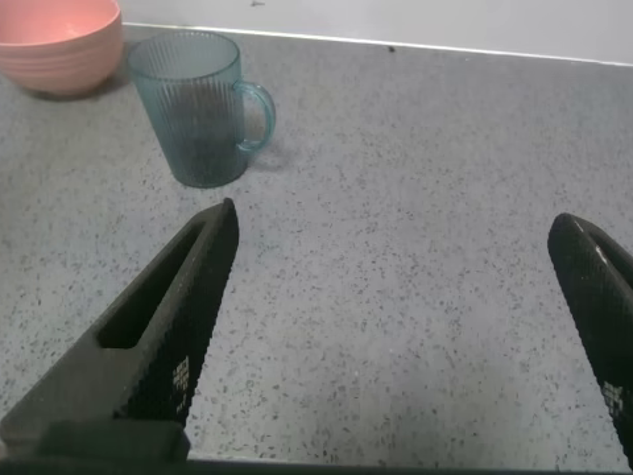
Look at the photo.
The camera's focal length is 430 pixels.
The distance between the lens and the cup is 32.9 cm.
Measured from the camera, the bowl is 40.5 cm away.
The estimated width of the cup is 9.0 cm.
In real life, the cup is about 13.3 cm long.
